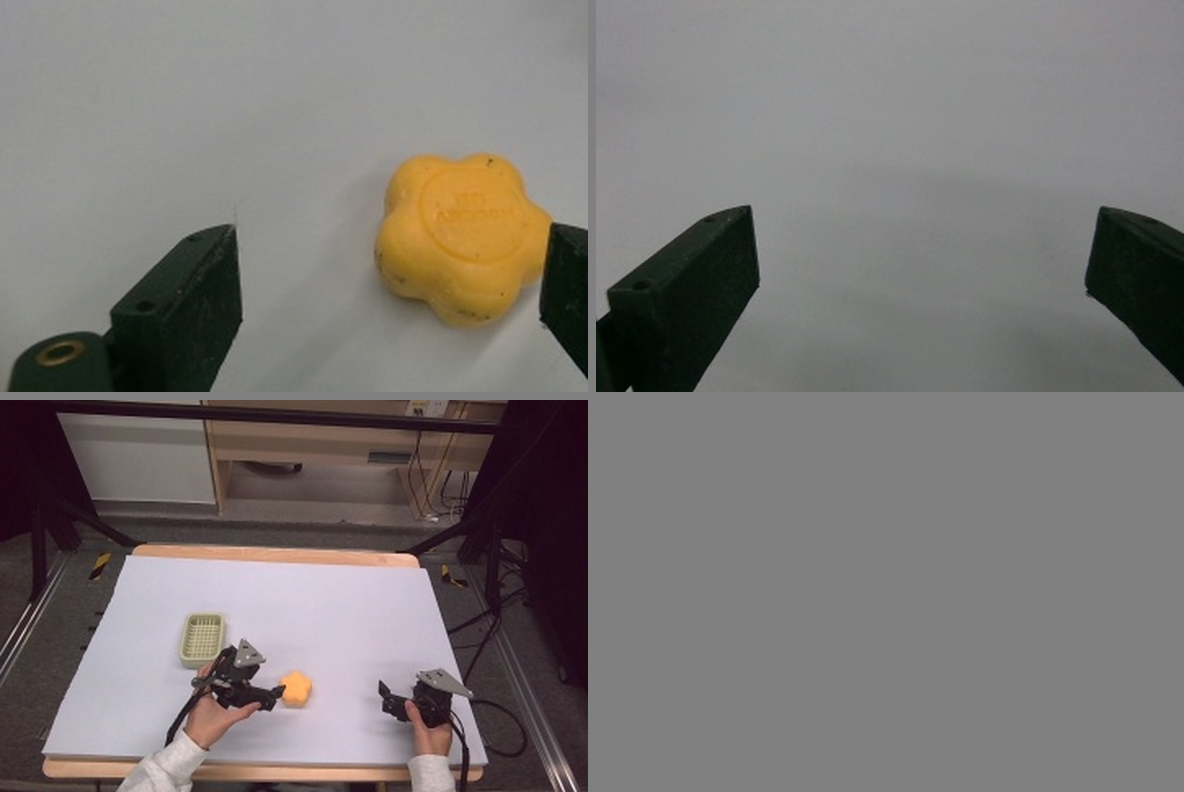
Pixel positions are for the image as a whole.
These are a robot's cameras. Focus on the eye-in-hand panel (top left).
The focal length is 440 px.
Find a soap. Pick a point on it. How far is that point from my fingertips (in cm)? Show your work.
Where the fingertips would meet: pixel (383, 256), depth ≈ 11.4 cm
Soap: pixel (464, 235), depth ≈ 14.6 cm
Ahead = object depth - fingertip depth = 14.6 - 11.4 = 3.2 cm
Right of the fingertips ≈ 3.0 cm
Down from the fingertips ≈ -0.5 cm
Total distance = √(ahead² + right² + down²) = √(3.2² + 3.0² + (-0.5)²) = 4.4 cm
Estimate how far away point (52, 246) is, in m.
0.172
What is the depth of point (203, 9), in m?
0.247
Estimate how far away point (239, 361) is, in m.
0.155
